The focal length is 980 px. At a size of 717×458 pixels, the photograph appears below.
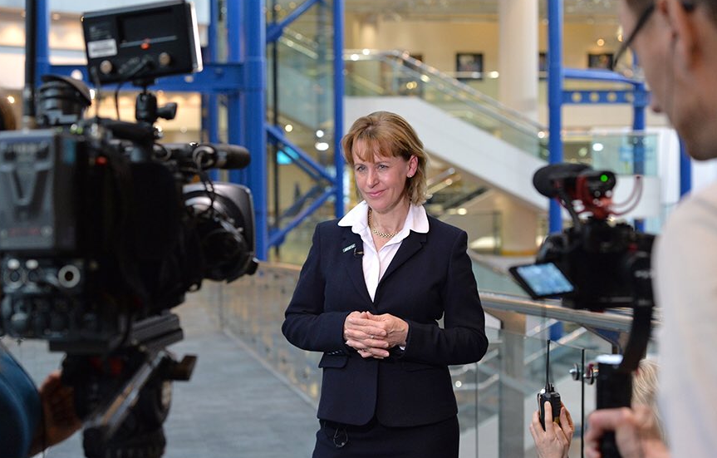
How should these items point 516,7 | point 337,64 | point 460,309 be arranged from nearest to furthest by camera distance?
point 460,309 → point 337,64 → point 516,7

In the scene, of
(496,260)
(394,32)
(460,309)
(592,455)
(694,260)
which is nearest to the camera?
(694,260)

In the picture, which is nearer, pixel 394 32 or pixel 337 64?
pixel 337 64

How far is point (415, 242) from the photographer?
2528 millimetres

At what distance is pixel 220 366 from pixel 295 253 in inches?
387

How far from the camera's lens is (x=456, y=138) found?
53.6ft

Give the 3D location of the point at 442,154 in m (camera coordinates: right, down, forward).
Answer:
(1.38, -1.23, 16.15)

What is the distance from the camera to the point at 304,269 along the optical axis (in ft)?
8.63

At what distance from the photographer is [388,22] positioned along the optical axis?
2723cm

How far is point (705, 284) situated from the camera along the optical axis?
2.88 feet

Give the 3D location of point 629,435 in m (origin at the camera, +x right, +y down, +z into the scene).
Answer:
(0.33, 0.25, 1.19)

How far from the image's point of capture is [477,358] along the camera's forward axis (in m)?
2.55

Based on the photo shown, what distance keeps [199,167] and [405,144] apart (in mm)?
995

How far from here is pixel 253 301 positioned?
633 cm

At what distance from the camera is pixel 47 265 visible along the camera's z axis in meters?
1.21

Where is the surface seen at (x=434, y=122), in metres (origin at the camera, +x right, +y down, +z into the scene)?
(1.27, -1.76, 16.31)

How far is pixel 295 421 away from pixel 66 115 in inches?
138

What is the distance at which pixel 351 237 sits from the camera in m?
2.58

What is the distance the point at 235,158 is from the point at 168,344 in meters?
0.52

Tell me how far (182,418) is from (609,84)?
21.8 m

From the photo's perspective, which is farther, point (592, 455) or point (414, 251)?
point (414, 251)

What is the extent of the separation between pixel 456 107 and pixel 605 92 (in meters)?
3.11

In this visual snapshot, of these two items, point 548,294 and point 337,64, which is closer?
point 548,294
